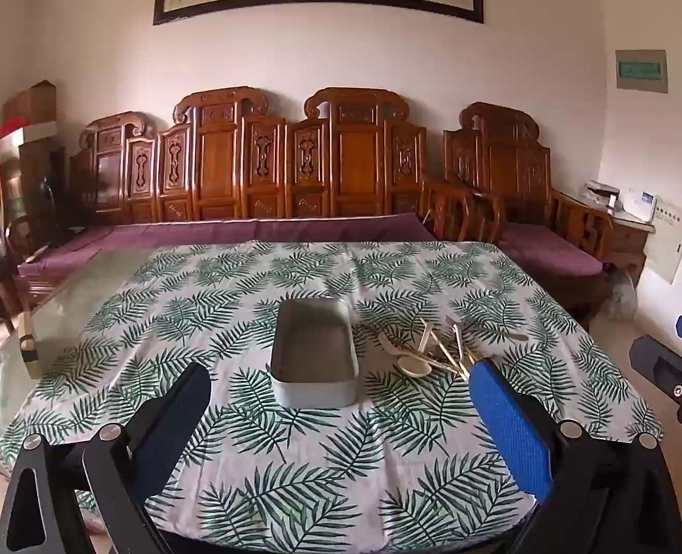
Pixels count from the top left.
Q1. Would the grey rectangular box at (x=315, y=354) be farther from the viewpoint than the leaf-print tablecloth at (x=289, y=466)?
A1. yes

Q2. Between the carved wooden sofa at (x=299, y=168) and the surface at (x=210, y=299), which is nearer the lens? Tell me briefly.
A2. It looks like the surface at (x=210, y=299) is nearer.

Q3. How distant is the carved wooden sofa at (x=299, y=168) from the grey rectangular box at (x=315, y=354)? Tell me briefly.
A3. About 1179 mm, straight-line.

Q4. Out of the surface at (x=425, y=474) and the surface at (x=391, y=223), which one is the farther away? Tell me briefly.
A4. It would be the surface at (x=391, y=223).

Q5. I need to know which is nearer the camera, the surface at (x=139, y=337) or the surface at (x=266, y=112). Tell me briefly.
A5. The surface at (x=139, y=337) is closer to the camera.

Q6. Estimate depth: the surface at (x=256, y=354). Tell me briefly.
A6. I'd say 514 mm.

